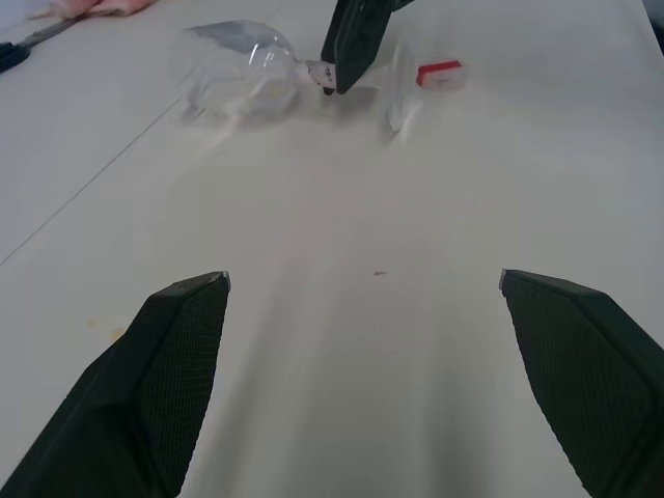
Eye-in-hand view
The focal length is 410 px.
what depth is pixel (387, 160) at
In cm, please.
28.0 cm

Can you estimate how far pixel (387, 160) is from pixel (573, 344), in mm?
222 mm

